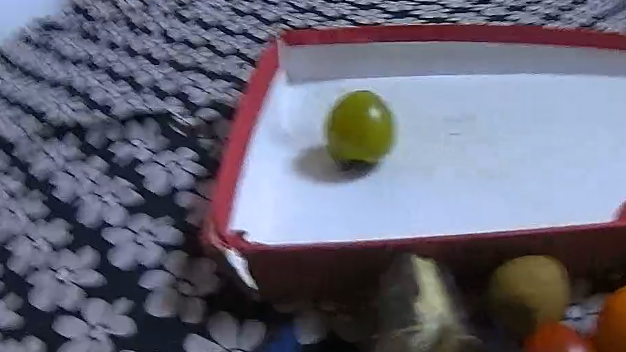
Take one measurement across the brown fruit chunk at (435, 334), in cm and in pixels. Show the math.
Actual span: about 3.0 cm
Edge pixels: (378, 320), (478, 346)
Apparent span = sqrt((478 - 378)^2 + (346 - 320)^2) = 103 px
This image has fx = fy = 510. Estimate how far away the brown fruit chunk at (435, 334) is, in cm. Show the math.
Depth = focal length * actual span / apparent span = 510 * 3.0 / 103 = 14.9 cm
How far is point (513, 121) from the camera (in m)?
0.284
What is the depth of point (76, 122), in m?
0.299
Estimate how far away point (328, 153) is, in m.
0.257
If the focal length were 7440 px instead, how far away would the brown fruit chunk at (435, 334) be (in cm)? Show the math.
Depth = focal length * actual span / apparent span = 7440 * 3.0 / 103 = 216.7 cm
